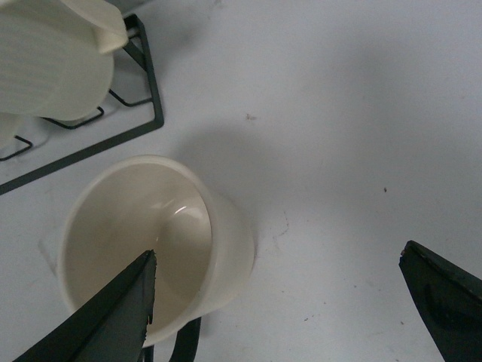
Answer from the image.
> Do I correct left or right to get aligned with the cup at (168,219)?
Left
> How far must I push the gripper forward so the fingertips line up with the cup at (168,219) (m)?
0.123 meters
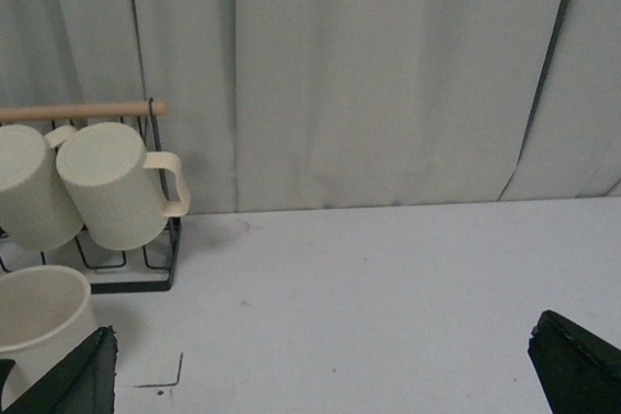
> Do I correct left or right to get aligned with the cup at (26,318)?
Left
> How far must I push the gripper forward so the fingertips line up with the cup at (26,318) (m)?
0.245 meters
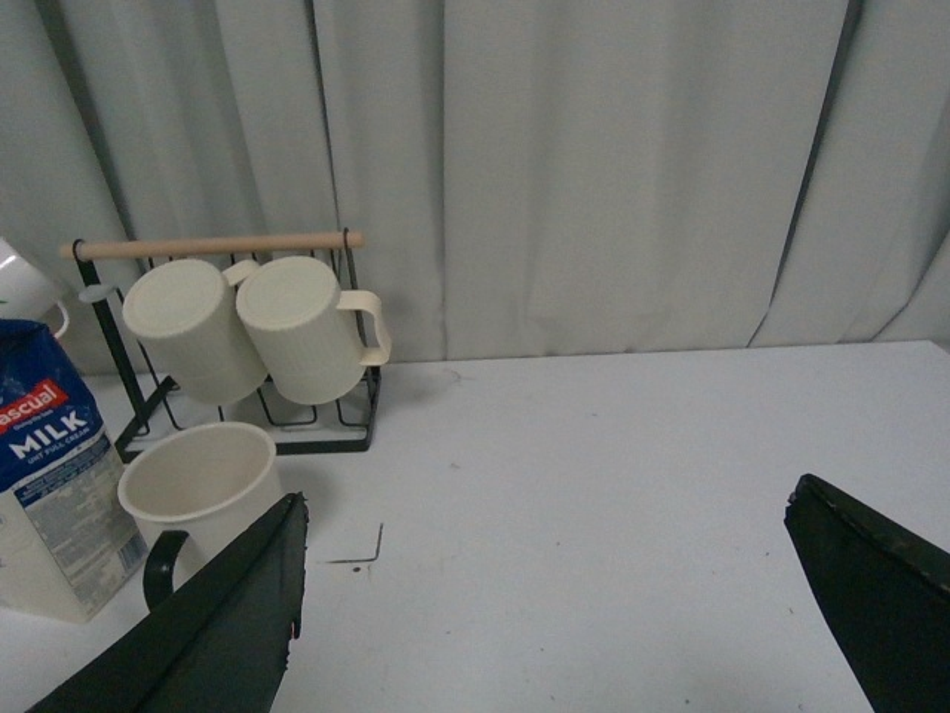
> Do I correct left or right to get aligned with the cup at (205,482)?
Left
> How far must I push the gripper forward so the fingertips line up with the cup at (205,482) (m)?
0.247 meters
